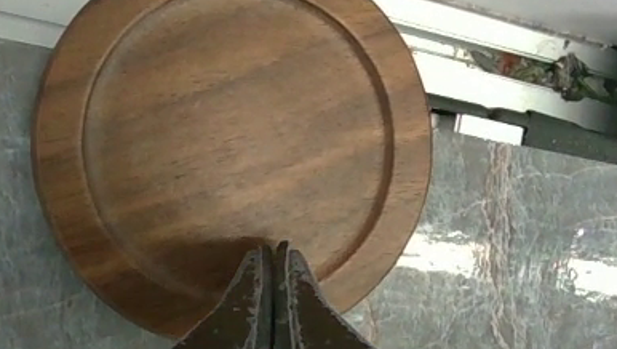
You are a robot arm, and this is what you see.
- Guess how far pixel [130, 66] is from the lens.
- Close to 14.4 cm.
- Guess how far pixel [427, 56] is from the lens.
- Close to 21.7 cm.
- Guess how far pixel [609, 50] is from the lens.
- Close to 23.9 cm.
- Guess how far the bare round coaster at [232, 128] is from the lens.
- Close to 15.0 cm.
